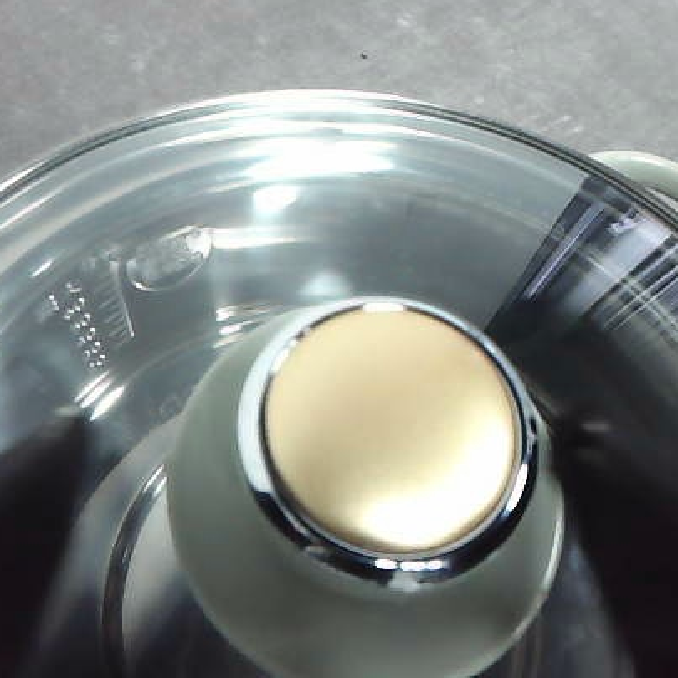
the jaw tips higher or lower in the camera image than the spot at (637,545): higher
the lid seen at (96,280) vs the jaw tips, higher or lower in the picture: higher
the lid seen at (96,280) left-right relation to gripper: left
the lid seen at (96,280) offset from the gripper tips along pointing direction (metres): 0.076
